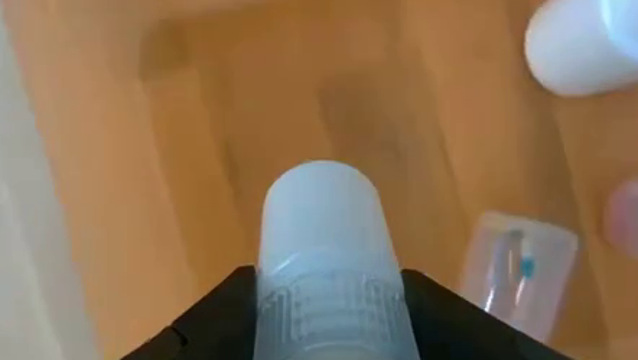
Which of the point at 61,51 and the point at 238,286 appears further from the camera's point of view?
the point at 61,51

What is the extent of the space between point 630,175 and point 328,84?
0.127m

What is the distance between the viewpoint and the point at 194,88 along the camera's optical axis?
193 mm

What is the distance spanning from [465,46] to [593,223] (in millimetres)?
89

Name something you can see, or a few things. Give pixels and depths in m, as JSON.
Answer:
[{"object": "pill bottle", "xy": [324, 310], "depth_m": 0.087}]

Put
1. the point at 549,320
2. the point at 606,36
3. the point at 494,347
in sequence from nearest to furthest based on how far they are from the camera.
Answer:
the point at 494,347 < the point at 606,36 < the point at 549,320

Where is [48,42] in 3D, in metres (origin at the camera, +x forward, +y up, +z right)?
(0.193, 0.057, -0.114)

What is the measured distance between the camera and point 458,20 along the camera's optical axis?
0.193 metres

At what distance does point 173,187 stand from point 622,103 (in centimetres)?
18.4

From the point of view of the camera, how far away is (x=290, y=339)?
0.084 meters

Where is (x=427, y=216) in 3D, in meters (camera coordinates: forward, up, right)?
(0.196, -0.015, 0.045)

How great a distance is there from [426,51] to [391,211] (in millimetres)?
66

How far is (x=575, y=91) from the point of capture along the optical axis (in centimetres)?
18.2

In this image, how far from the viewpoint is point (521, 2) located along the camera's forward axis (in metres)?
0.193

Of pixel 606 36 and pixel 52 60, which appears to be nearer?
pixel 606 36

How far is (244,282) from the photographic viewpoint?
0.309 ft

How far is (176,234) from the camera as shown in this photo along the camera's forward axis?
0.635 ft

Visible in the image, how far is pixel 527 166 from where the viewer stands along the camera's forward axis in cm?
19.5
